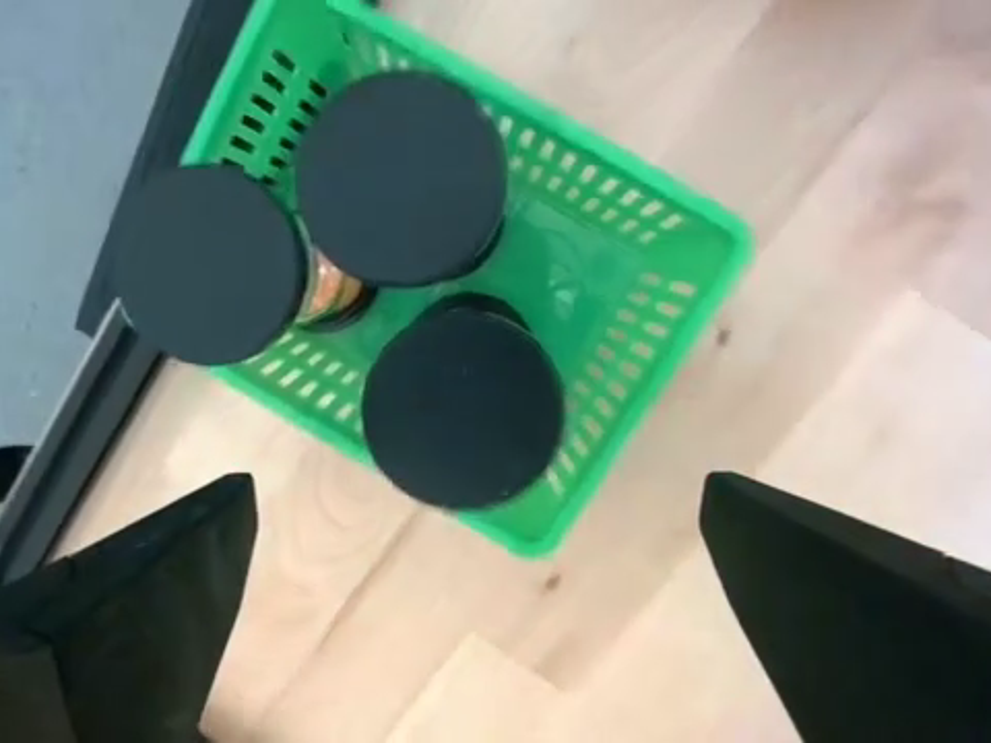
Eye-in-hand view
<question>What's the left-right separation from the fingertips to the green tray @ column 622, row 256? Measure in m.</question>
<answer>0.06 m to the right</answer>
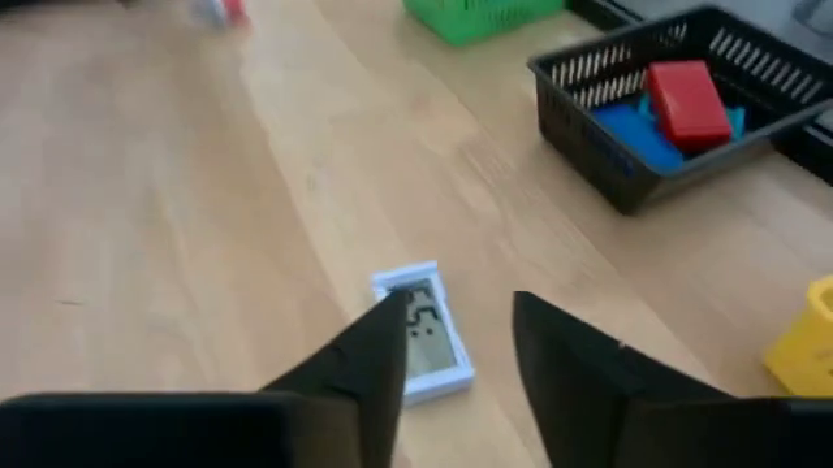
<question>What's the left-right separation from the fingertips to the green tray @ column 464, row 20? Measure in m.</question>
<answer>0.03 m to the right</answer>
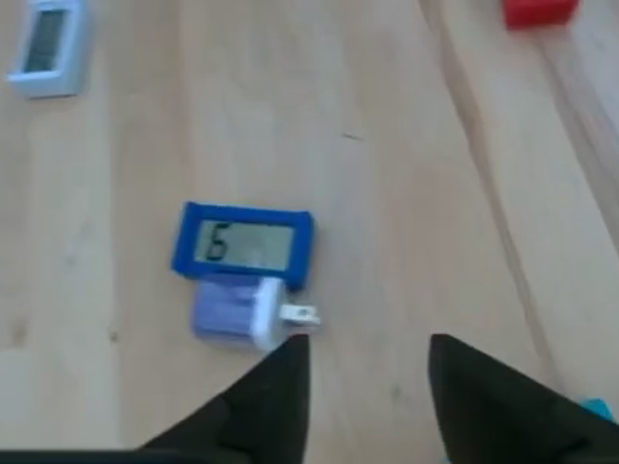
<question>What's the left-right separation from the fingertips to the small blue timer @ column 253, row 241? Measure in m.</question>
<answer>0.04 m to the left</answer>
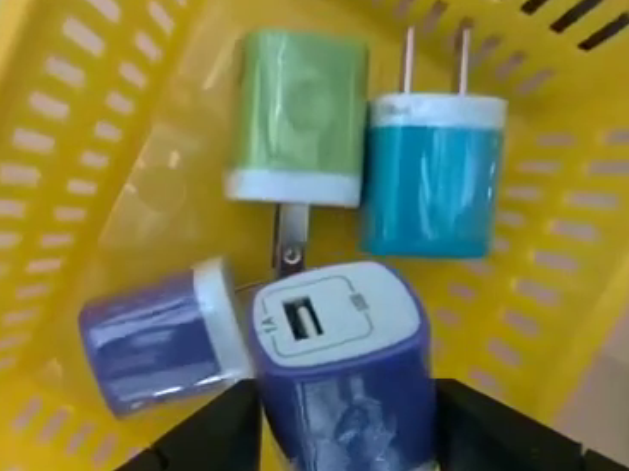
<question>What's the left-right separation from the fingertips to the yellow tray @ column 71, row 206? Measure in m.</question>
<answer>0.06 m to the left</answer>
